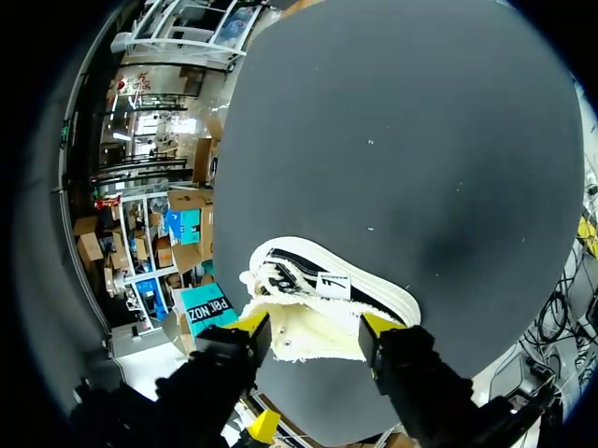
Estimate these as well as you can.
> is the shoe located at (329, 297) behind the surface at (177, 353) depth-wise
No.
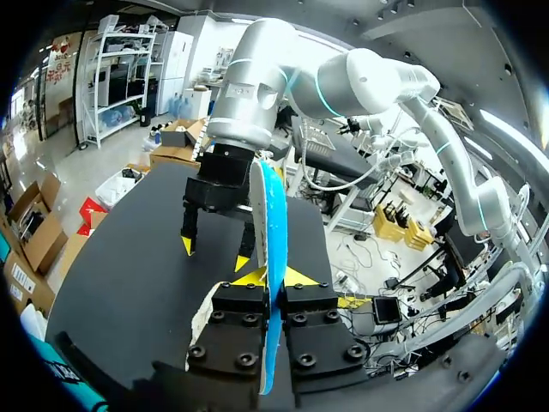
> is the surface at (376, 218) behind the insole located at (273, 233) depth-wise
Yes.
